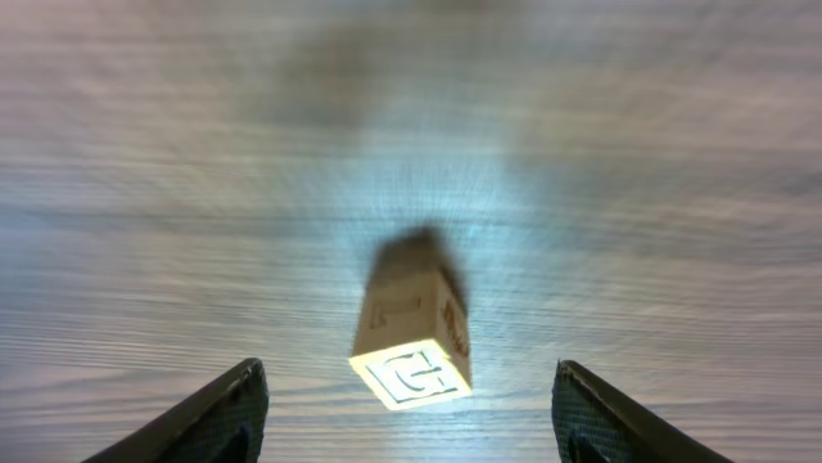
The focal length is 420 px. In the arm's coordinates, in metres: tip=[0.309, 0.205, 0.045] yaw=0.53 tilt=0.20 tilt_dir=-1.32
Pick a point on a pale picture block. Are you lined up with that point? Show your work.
Pale picture block: pixel (409, 360)
Spot straight below the gripper: (416, 244)
Offset right in the image ≈ -0.001 m
Offset up in the image ≈ -0.020 m
Image right, in the arm's axes = (cos(yaw), sin(yaw)) = (cos(0.53), sin(0.53)) = (0.863, 0.506)
Image up, in the arm's axes = (-sin(yaw), cos(yaw)) = (-0.506, 0.863)
Move = offset right · image right + offset up · image up = -0.001 · (0.863, 0.506) + (-0.020) · (-0.506, 0.863) = (0.009, -0.018) m
New position = tip + move = (0.309, 0.205) + (0.009, -0.018) = (0.318, 0.187) m
Distance to move = √(0.009² + (-0.018)²) = 0.02012 m
Lined up (within 0.02 m)? 0.02012 ≥ 0.02, so no
